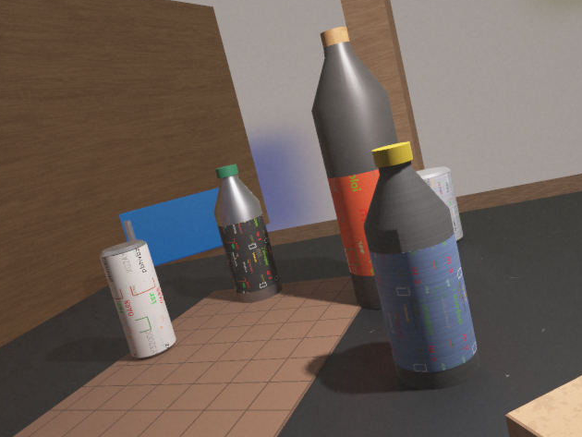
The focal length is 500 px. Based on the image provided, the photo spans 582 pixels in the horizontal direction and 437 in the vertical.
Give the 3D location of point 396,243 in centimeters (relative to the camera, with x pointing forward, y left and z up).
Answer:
(37.0, -7.8, -1.8)

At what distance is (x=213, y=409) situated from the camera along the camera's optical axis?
0.45 meters

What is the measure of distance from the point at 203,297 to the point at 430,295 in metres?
0.49

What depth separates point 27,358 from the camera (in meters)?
0.72

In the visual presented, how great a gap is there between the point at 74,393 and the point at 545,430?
513 mm

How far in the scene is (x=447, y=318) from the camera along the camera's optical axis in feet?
1.24

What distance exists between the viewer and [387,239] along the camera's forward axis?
1.223ft

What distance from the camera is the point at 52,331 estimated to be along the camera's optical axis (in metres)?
0.83

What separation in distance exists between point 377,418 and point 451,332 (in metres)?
0.08

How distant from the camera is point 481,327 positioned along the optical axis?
0.47 meters

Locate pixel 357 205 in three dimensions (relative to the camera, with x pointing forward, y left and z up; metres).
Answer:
(0.547, -0.072, 0.014)

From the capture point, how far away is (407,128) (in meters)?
2.35

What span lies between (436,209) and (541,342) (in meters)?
0.15

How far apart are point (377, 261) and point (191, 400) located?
22.4 centimetres

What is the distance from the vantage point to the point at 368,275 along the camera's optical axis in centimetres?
56.5

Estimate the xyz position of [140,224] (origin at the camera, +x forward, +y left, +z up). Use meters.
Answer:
(1.937, 0.563, -0.020)

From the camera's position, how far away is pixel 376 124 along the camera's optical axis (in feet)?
1.74
